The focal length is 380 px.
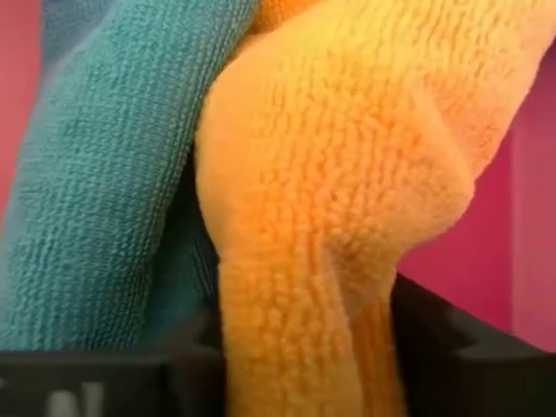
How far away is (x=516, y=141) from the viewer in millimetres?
144

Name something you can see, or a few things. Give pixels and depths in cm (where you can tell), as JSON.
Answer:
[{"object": "teal towel", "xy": [105, 187]}, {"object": "orange towel", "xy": [343, 197], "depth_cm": 6.9}]

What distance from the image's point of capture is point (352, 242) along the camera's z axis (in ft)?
0.226

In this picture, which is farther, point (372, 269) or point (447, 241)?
point (447, 241)

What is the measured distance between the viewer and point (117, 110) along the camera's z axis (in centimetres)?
8.0

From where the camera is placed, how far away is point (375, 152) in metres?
0.070

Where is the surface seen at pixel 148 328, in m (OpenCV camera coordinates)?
(-0.033, 0.031, 0.097)

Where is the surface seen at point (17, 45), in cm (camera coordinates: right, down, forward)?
(-10.2, -6.4, 14.8)

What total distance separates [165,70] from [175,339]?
5.5 cm

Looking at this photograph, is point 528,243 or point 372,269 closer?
point 372,269

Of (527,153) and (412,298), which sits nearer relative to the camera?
(412,298)

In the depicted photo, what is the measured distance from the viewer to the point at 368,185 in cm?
7.0

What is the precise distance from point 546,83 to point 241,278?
5.88 inches

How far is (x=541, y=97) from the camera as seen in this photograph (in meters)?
0.146

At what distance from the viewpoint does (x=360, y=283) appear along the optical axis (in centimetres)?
7.2

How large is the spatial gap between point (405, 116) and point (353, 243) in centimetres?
2.6

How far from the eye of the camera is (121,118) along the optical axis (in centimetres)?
8.0

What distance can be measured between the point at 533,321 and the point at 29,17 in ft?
0.739
